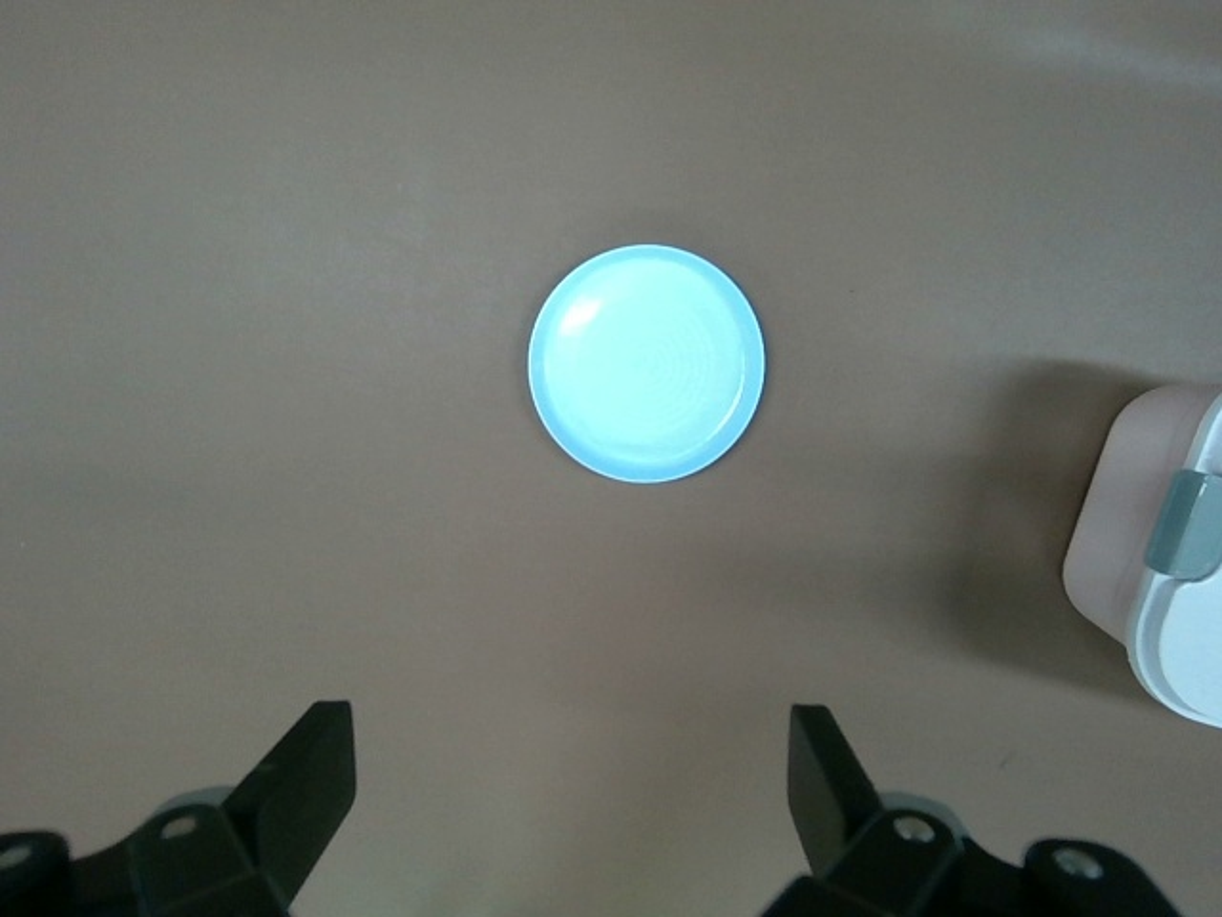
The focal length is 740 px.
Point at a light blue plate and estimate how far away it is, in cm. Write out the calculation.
Pixel: (646, 342)
Edges: (647, 245), (647, 482)
Apparent size = 482 - 245 = 237 px
Actual size ≈ 18.7 cm
Depth = focal length * actual size / apparent size = 740 * 18.7 / 237 = 58.4 cm
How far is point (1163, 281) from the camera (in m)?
0.572
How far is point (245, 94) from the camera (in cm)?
58.6
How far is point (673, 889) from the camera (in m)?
0.664
